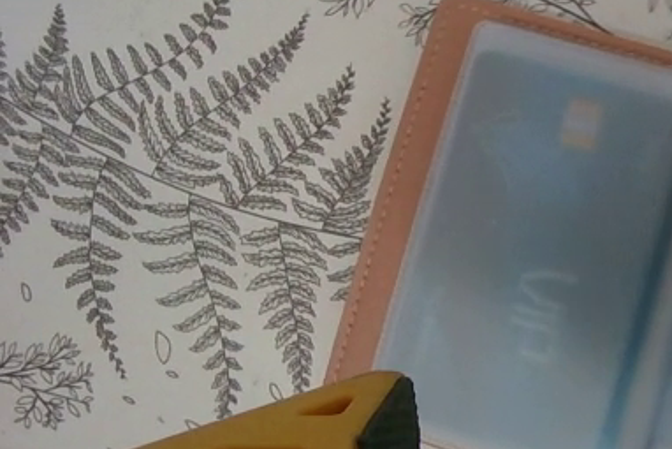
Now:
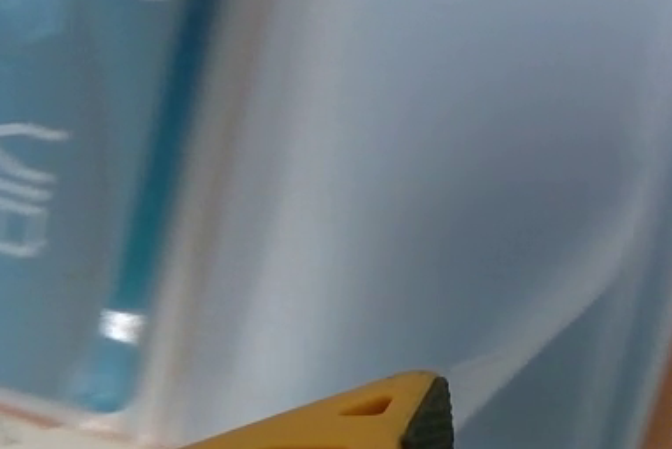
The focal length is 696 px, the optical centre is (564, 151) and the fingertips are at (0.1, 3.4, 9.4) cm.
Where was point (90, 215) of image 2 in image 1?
[594, 337]
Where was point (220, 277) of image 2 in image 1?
out of view
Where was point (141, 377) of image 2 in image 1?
out of view
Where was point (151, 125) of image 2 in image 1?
[643, 273]
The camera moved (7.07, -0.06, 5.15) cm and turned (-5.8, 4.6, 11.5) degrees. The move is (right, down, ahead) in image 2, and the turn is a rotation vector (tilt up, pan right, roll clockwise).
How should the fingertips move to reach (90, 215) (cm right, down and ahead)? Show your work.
In image 1: (594, 337)
Lens distortion: small
With the camera's turn undone = (594, 337) rotated by (5.8, -4.6, -11.5) degrees = (567, 259)
Shift in x = 567 - 90 = 477 px
Pixels from centre = 567 - 564 = 3 px
Depth = (focal length · move right - pixels from centre · move ahead) / shift = (696 · 7.07 - 3 · 5.15) / 477 = (4920.72 - 15.45) / 477 = 4905.27 / 477 = 10.3 cm
Right of the camera = (x - centre x) · depth / focal length = (90 - 564) · 10.3 / 696 = -7.0 cm
Down from the camera = (y - centre y) · depth / focal length = (215 - 151) · 10.3 / 696 = 0.9 cm
From the fingertips = (right, down, depth) - fingertips = (-7.0, 0.9, 10.3) - (0.1, 3.4, 9.4) = (-7.1, -2.5, 0.9) cm
Between the fingers? no
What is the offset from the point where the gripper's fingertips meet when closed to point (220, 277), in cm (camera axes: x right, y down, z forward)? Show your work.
In image 1: out of view, so can't triangulate
Depth by eye ≈ 10.6 cm
Right of the camera = (x - centre x) · depth / focal length = (220 - 564) · 10.6 / 696 = -5.2 cm
Down from the camera = (y - centre y) · depth / focal length = (277 - 151) · 10.6 / 696 = 1.9 cm
From the fingertips = (right, down, depth) - fingertips = (-5.2, 1.9, 10.6) - (0.1, 3.4, 9.4) = (-5.3, -1.5, 1.2) cm
Between the fingers? no
